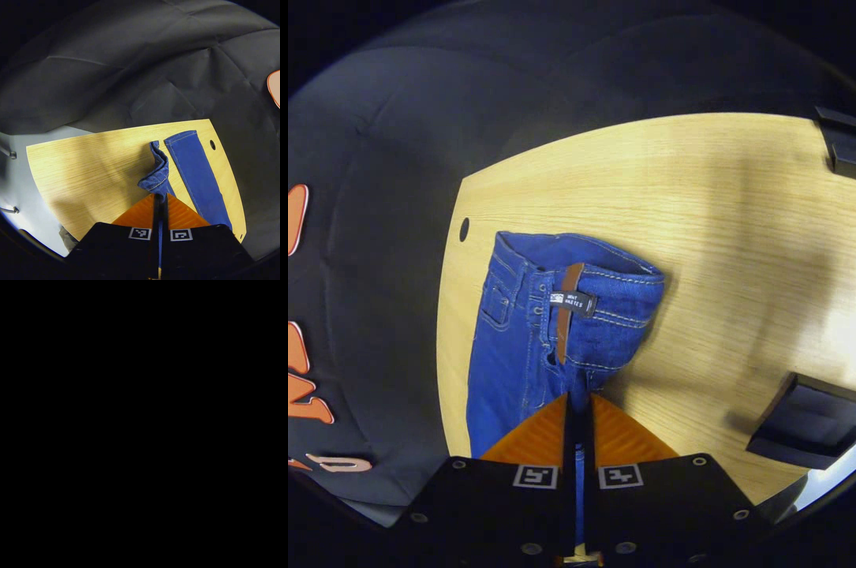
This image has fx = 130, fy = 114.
Distance of the wooden table at column 89, row 171 from the lens (mm)?
203 millimetres.

Of point column 63, row 192 and point column 216, row 188, which has the smaller depth?
Point column 63, row 192.

Let me know the depth of point column 221, row 80. Report lengths in mm.
477 millimetres.

I'd like to know the distance between point column 221, row 80 and the wooden table at column 89, row 171. Report lengths in mm.
710 millimetres.

Compare point column 85, row 199 with point column 158, row 134: which one is closer to the camera?
Point column 85, row 199.

Okay, how far behind point column 213, row 65 does point column 180, row 79 sit (mm)?
167 millimetres.

From point column 216, row 188, how far is point column 63, row 192 (mm)?
517 millimetres.

